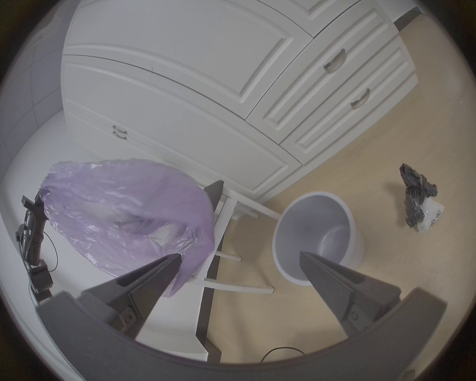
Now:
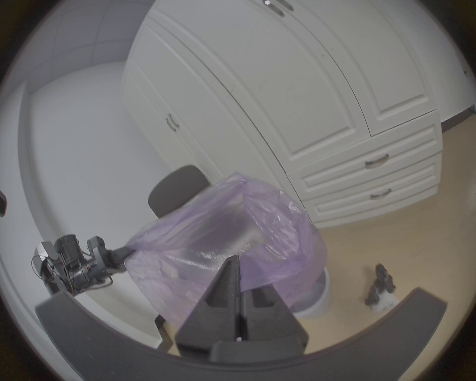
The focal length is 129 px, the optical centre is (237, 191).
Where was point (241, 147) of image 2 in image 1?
[188, 118]
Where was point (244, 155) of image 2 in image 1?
[195, 124]
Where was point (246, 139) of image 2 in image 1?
[187, 106]
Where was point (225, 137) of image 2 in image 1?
[169, 117]
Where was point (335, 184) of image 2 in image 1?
[305, 107]
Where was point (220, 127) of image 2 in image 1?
[160, 109]
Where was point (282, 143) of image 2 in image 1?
[224, 90]
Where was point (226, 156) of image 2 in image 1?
[180, 136]
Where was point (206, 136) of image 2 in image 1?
[152, 126]
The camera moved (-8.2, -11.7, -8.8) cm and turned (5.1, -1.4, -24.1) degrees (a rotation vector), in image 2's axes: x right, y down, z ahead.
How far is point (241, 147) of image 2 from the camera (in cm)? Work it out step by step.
Match in image 1: (188, 118)
Lens distortion: too large to triangulate
Estimated depth ≈ 61.3 cm
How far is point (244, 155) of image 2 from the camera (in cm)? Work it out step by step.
Match in image 1: (195, 124)
Lens distortion: too large to triangulate
Estimated depth ≈ 62.9 cm
